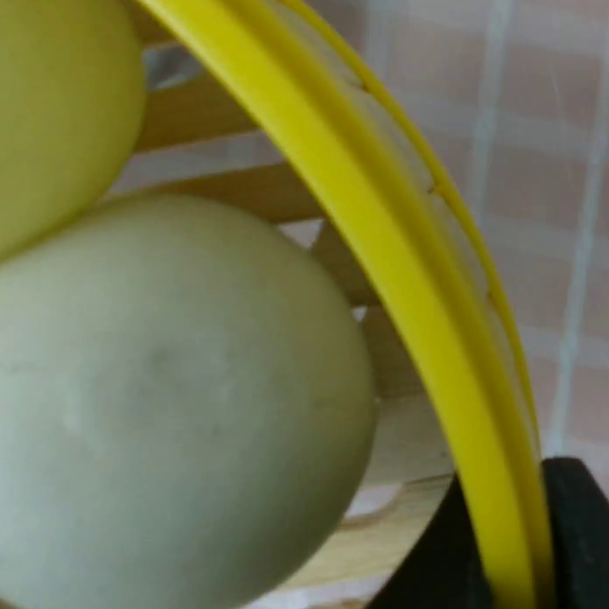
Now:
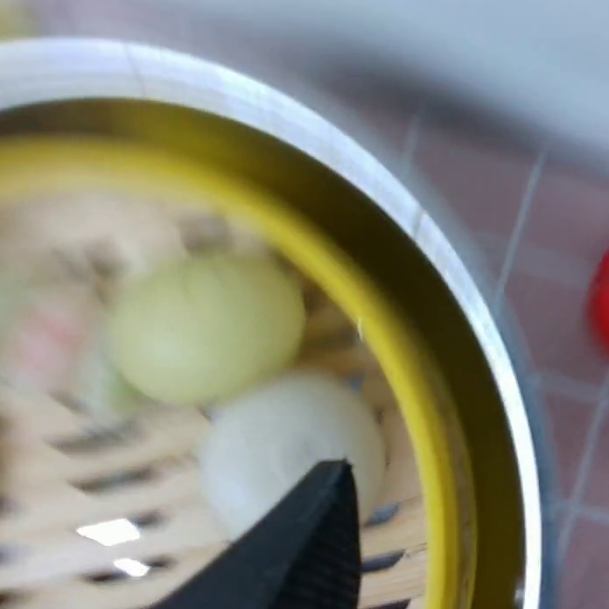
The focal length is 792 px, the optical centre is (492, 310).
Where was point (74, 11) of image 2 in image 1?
out of view
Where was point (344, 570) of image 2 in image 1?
on the gripper
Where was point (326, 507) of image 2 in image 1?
on the gripper
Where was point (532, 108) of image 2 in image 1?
out of view
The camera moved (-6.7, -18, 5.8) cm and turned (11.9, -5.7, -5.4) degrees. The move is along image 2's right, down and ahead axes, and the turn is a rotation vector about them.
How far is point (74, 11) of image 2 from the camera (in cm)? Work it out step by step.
Same point in image 1: out of view, so can't triangulate
Depth by eye ≈ 33.1 cm
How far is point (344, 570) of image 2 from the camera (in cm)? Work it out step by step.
Same point in image 1: it moves with the camera, so can't triangulate
Depth by eye ≈ 10.8 cm
